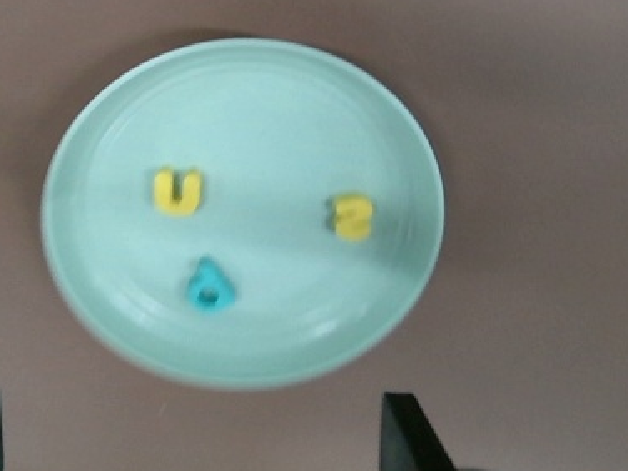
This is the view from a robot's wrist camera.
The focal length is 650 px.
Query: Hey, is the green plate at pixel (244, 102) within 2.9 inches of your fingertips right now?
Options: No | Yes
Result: No
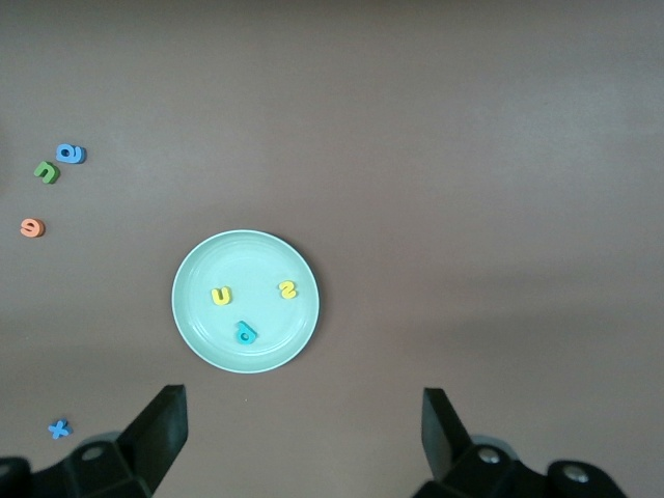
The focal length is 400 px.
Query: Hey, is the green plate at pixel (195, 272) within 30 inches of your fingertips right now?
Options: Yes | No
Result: Yes
